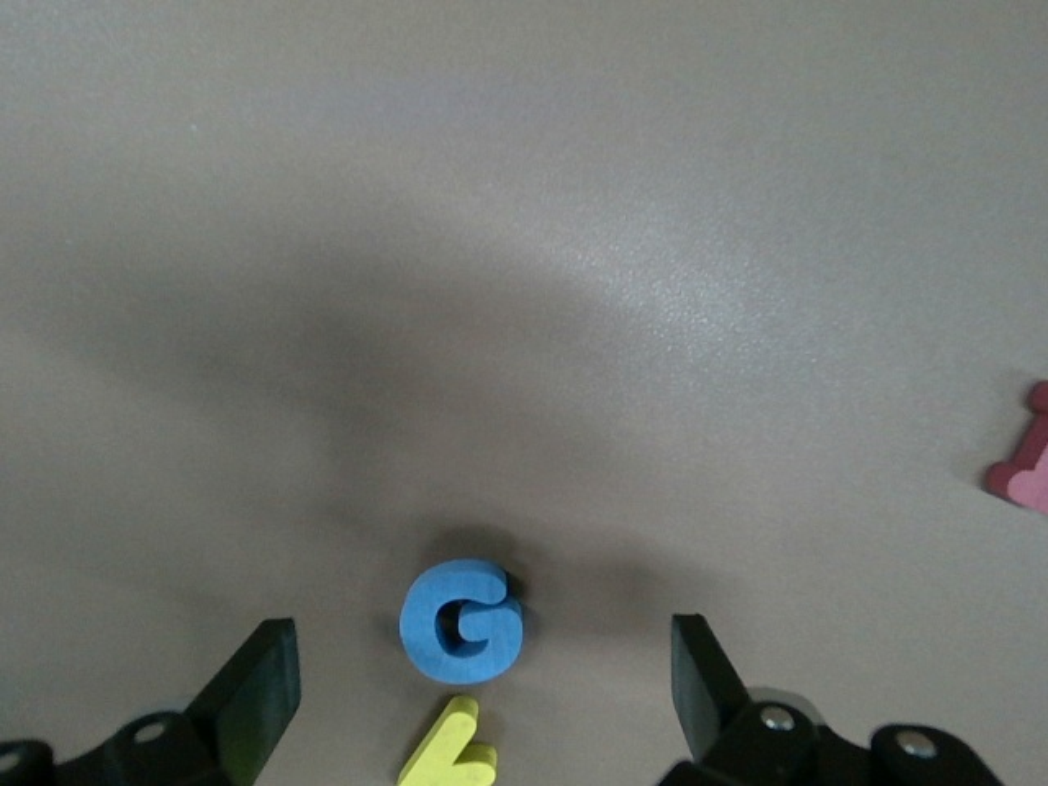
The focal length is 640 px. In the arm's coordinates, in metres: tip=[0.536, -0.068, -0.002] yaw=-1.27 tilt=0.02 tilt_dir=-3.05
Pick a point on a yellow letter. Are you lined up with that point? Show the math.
Yellow letter: pixel (451, 747)
Spot straight below the gripper: (485, 626)
Error right in the picture ~ -0.009 m
Error up in the picture ~ -0.034 m
Picture right, in the arm's axes = (cos(yaw), sin(yaw)) = (cos(-1.27), sin(-1.27)) = (0.296, -0.955)
Picture up, in the arm's axes = (-sin(yaw), cos(yaw)) = (0.955, 0.296)
Move = error right * picture right + error up * picture up = -0.009 * (0.296, -0.955) + (-0.034) * (0.955, 0.296) = (-0.035, -0.001) m
Goal = tip + move = (0.536, -0.068) + (-0.035, -0.001) = (0.501, -0.069) m
Distance to move = sqrt((-0.035)**2 + (-0.001)**2) = 0.035 m
Lined up (within 0.02 m)? 0.035 >= 0.02, so no
